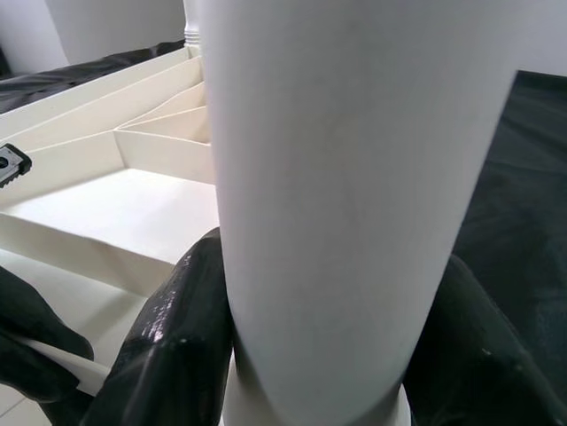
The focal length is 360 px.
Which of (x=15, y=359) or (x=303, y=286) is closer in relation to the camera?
(x=303, y=286)

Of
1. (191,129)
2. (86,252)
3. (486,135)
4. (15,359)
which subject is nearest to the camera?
(486,135)

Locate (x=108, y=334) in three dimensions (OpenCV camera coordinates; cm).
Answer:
(-9.6, 6.9, 19.8)

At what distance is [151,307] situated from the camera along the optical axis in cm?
6.1

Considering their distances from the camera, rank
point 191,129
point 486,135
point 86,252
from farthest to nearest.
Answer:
1. point 191,129
2. point 86,252
3. point 486,135

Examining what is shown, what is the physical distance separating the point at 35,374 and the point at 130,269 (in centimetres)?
7.1

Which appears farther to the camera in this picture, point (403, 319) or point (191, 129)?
point (191, 129)

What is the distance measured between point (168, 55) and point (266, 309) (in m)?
0.478

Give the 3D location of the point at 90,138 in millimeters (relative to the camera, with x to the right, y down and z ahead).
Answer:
(-163, -62, 302)

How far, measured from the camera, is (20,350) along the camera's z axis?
14.1cm

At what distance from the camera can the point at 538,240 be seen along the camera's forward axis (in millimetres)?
296

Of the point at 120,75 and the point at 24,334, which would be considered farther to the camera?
the point at 120,75

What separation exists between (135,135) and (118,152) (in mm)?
35

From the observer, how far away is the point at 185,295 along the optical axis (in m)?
0.061

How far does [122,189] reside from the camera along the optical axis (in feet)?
1.017

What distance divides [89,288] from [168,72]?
0.964ft

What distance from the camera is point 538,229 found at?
311mm

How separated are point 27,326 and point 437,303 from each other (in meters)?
0.159

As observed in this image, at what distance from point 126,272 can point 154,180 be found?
0.428ft

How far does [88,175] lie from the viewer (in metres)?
0.315

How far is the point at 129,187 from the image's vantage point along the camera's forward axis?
0.313 metres

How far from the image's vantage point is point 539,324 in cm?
22.0

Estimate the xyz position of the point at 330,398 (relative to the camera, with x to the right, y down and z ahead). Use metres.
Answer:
(0.008, 0.032, 0.060)
